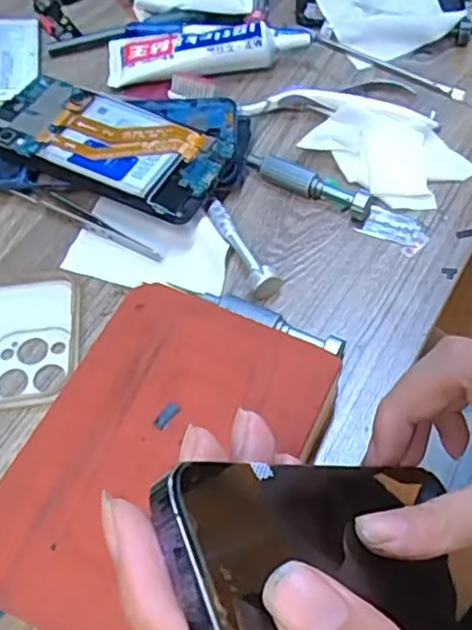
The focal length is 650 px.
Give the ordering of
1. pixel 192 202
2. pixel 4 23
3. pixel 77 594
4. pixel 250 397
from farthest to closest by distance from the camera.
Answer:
pixel 4 23 → pixel 192 202 → pixel 250 397 → pixel 77 594

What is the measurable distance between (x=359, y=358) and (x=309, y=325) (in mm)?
35

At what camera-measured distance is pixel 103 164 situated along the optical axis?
41.0 cm

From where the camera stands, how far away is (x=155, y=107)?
0.448 meters

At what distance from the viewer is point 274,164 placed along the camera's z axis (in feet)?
1.365

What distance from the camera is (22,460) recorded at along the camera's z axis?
30.1 centimetres

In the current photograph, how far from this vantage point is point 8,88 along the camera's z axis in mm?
472

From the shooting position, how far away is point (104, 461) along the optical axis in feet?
0.968

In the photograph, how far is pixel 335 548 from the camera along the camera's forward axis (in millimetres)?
274

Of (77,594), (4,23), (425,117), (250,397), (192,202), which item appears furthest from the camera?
(4,23)

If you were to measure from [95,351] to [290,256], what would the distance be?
0.134 metres

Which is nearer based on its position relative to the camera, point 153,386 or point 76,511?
point 76,511

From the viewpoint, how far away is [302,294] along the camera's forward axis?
38.0 centimetres

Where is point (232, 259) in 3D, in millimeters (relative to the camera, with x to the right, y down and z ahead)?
(-1, -33, 393)

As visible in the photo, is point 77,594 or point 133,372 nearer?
point 77,594

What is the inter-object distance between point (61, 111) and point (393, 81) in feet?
0.742

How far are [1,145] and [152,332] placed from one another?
187 mm

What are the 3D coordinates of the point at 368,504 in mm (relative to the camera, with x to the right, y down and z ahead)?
(58, 83, 277)

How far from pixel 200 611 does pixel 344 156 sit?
33.4 centimetres

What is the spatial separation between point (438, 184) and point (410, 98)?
0.078m

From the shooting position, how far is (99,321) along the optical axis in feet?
1.249

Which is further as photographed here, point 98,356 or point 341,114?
point 341,114

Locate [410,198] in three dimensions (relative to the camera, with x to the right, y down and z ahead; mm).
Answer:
(111, -74, 406)
